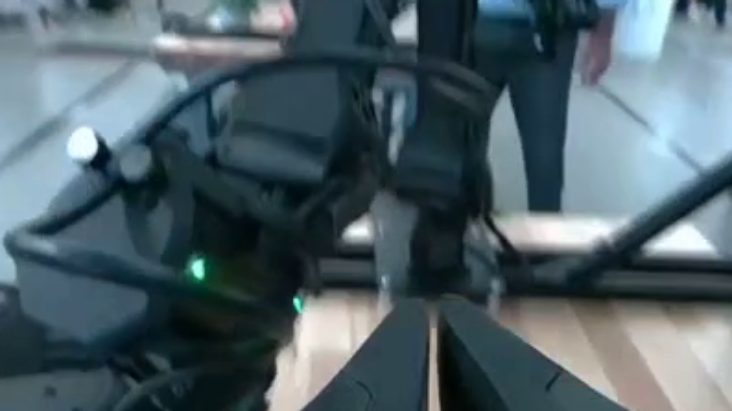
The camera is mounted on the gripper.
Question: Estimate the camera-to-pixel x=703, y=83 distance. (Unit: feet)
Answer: 13.0

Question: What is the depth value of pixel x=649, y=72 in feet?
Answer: 13.9

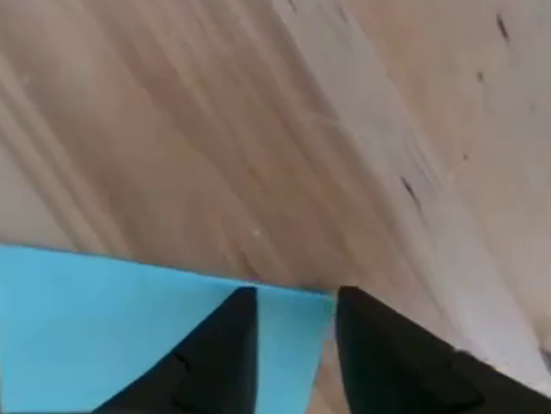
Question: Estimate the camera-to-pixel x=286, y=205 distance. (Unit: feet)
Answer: 0.4

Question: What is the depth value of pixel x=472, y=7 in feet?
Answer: 0.3

